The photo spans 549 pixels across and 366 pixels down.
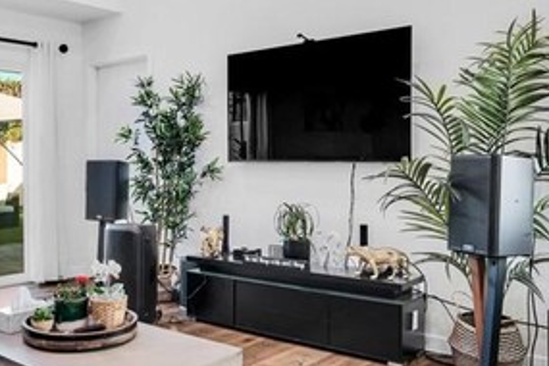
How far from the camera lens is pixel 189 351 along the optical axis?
217 cm

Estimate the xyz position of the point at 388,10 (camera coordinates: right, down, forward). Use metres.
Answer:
(0.68, -1.07, 3.89)

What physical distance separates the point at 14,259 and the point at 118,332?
3.50m

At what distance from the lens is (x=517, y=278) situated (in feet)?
10.7

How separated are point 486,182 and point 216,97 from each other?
7.84 ft

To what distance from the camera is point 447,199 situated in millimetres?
3258

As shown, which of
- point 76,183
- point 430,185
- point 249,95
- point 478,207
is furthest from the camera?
point 76,183

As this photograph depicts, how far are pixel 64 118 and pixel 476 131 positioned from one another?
3.62 m

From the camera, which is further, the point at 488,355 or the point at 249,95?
the point at 249,95

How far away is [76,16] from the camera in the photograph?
5231mm

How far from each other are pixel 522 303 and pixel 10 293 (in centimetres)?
372

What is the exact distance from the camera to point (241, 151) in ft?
14.7

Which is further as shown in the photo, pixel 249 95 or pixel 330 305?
pixel 249 95

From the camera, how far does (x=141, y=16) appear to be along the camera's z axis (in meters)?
5.09

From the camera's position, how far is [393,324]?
11.3 ft

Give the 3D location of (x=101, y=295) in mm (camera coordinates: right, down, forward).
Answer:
(-668, 430, 2270)

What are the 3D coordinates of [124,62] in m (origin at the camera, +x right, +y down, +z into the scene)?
(-1.37, -1.09, 5.32)

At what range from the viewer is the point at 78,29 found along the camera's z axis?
5.50 metres

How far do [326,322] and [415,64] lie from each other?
162 centimetres

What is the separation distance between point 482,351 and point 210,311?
1.78 meters

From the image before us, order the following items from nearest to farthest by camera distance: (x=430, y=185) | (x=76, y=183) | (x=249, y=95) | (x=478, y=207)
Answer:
1. (x=478, y=207)
2. (x=430, y=185)
3. (x=249, y=95)
4. (x=76, y=183)

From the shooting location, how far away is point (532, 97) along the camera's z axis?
3.20 metres

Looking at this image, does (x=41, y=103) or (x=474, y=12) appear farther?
(x=41, y=103)
